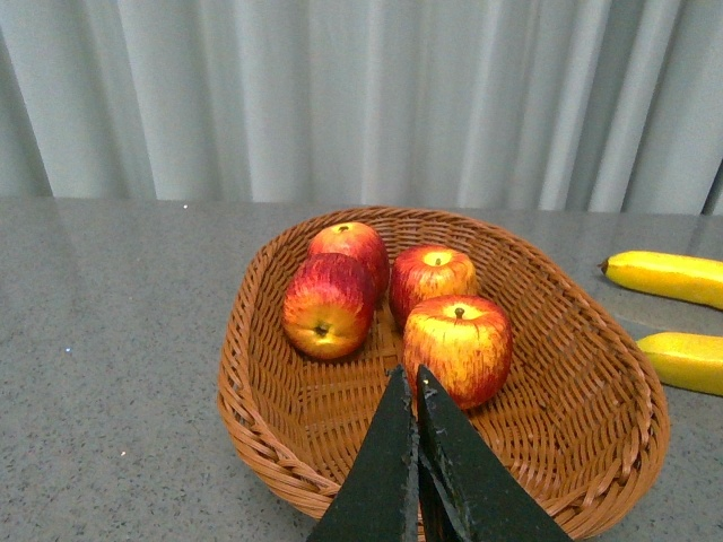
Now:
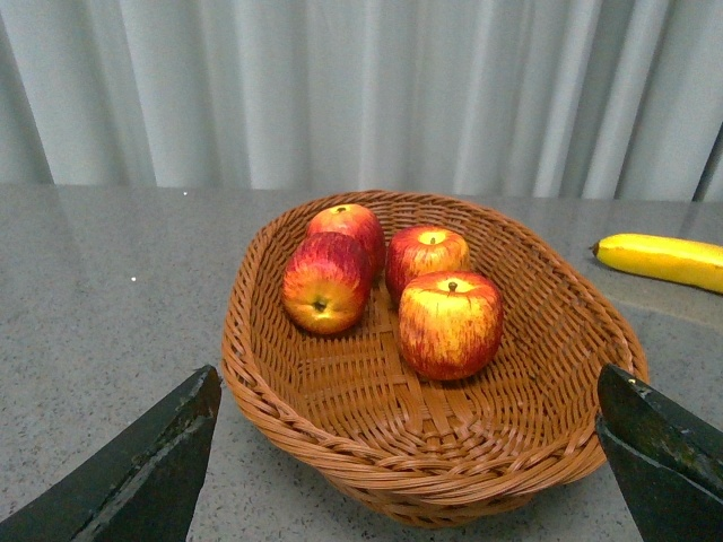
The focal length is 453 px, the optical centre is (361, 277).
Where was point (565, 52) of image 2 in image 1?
[571, 64]
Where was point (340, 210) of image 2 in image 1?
[342, 229]
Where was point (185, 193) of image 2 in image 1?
[185, 207]
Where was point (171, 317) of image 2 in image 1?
[168, 339]
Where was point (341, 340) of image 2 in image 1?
[344, 365]
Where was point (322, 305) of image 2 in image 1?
[324, 330]
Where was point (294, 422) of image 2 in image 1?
[293, 467]
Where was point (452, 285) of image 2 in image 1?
[459, 311]
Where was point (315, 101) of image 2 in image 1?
[317, 113]
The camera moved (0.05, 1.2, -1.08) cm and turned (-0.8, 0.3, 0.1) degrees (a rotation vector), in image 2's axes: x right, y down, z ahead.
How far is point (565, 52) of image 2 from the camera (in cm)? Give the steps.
Match in image 1: (571, 64)
Lens distortion: small
Corrected for the turn = (571, 64) rotated by (0.8, -0.3, -0.1) degrees = (569, 56)
Disparity in x = 569 - 565 = 4 px, too small to triangulate
Depth by eye ≈ 57.6 cm
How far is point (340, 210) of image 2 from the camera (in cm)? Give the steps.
Match in image 1: (342, 229)
Lens distortion: small
Corrected for the turn = (342, 229) rotated by (0.8, -0.3, -0.1) degrees = (340, 223)
Disparity in y = 223 - 210 = 13 px
Pixels from centre = 223 - 277 = -54 px
Depth = (focal length · move down - pixels from centre · move ahead) / disparity = (453 · 1.2 - (-54) · (-1.08)) / 13 = (543.6 - 58.32) / 13 = 485.28 / 13 = 37.3 cm
